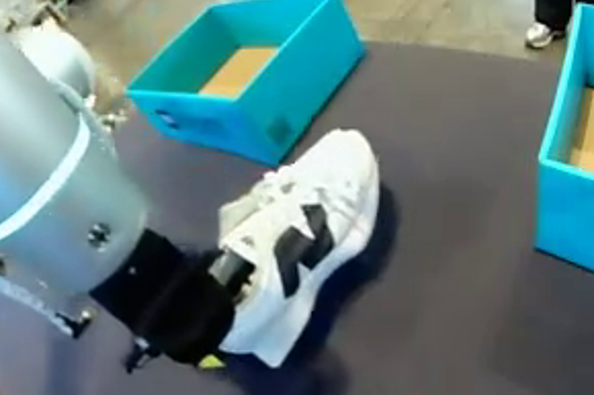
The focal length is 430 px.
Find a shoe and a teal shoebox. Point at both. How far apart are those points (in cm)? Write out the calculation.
Shoe: pixel (306, 220), depth ≈ 42.6 cm
Teal shoebox: pixel (279, 62), depth ≈ 59.8 cm
Gap in the image plane ≈ 25.5 cm
Depth gap = 59.8 - 42.6 = 17.2 cm
Distance = sqrt(gap in the image plane^2 + depth gap^2) = sqrt(25.5^2 + 17.2^2) = 30.8 cm
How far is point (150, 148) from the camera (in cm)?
91.9
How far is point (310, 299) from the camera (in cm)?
44.8
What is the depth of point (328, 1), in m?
0.616
